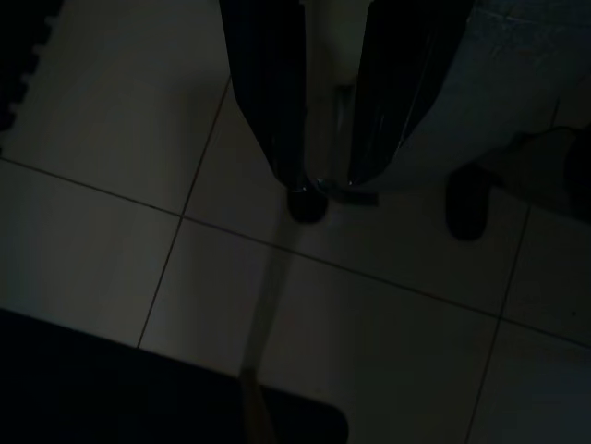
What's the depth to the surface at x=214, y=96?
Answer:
65.0 cm
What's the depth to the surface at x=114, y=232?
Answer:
63.1 cm
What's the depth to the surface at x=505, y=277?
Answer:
65.7 cm
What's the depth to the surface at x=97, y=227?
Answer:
63.0 cm
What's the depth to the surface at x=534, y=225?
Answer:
66.1 cm
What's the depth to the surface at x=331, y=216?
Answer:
64.8 cm
